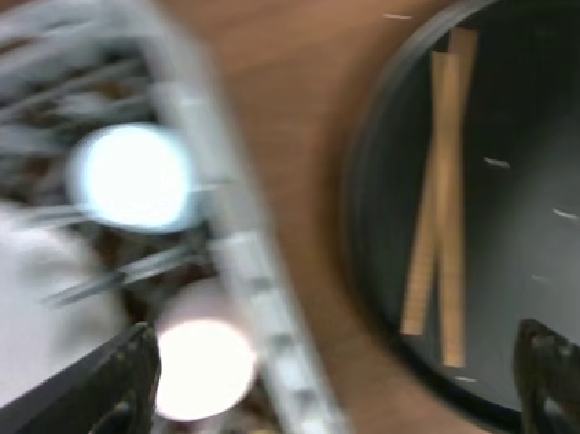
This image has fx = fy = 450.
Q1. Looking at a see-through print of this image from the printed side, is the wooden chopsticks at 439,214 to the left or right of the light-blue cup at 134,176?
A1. right

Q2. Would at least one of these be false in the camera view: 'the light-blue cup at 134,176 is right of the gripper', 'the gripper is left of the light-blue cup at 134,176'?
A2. yes

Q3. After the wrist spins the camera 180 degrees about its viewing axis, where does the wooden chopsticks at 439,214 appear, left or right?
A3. left

